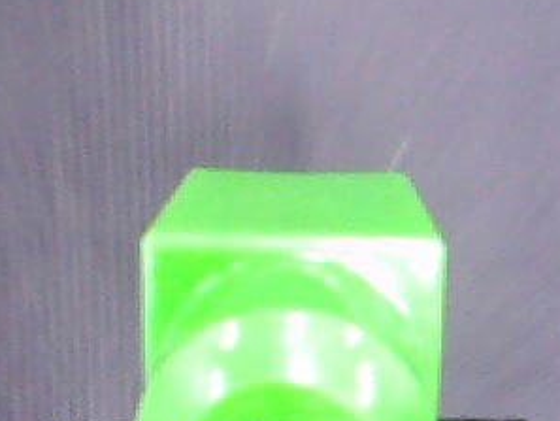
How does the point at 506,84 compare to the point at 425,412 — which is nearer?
the point at 425,412

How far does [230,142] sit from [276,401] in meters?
0.10

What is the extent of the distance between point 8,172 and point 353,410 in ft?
0.40

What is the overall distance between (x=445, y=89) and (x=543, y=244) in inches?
1.41

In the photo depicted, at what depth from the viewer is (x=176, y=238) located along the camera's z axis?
9.7 cm

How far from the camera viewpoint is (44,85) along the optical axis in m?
0.19

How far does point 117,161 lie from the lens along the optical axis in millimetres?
189

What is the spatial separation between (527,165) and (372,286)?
0.10 m

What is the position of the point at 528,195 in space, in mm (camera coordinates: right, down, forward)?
(49, -3, 182)

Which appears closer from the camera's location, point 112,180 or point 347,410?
point 347,410

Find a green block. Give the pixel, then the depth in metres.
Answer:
(291, 284), 0.094 metres

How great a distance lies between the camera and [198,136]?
0.19 metres

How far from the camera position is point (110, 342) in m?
0.19

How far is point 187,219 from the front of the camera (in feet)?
0.34

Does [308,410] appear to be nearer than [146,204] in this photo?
Yes

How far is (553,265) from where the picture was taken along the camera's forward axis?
183 mm

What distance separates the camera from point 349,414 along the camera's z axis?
89 millimetres

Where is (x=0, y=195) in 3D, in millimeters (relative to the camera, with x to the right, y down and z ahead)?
(-57, -3, 190)
